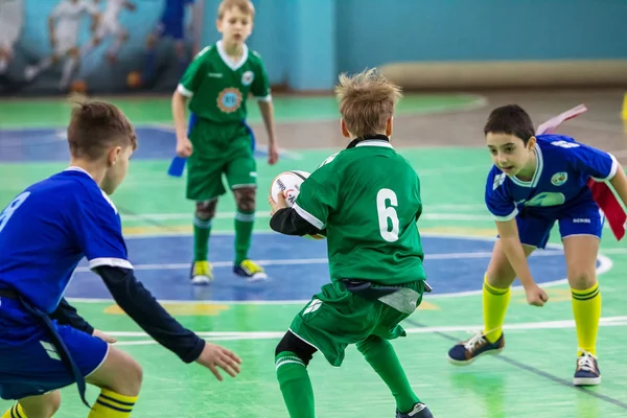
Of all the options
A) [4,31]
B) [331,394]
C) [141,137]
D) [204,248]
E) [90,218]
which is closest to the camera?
[90,218]

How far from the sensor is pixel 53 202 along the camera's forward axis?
20.7 ft

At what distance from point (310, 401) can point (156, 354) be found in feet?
10.4

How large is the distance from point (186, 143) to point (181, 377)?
386 centimetres

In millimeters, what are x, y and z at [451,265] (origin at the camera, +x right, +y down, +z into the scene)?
(1033, 425, 14220)

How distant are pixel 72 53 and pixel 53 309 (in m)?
37.7

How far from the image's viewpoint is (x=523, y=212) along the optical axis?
388 inches

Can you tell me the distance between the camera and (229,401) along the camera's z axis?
29.3 feet

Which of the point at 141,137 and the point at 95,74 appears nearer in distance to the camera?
the point at 141,137

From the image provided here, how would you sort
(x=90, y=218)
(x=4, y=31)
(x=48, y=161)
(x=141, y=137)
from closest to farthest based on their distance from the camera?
(x=90, y=218), (x=48, y=161), (x=141, y=137), (x=4, y=31)

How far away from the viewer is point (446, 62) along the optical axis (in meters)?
45.7

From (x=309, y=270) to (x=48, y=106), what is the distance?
26.5 metres

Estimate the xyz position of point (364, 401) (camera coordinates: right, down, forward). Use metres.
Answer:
(0.24, 0.90, 8.92)

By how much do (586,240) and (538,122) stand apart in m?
21.6

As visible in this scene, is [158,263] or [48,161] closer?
[158,263]

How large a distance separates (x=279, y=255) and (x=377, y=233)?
7975mm

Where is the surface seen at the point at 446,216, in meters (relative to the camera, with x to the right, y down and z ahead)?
(1.23, 0.07, 17.67)

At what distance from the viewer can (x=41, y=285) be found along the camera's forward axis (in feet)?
20.8

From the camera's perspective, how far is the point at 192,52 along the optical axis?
44494 mm

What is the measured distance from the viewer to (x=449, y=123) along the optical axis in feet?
105

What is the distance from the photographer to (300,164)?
920 inches

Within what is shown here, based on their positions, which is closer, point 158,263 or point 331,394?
point 331,394

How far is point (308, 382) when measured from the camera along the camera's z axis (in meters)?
7.42
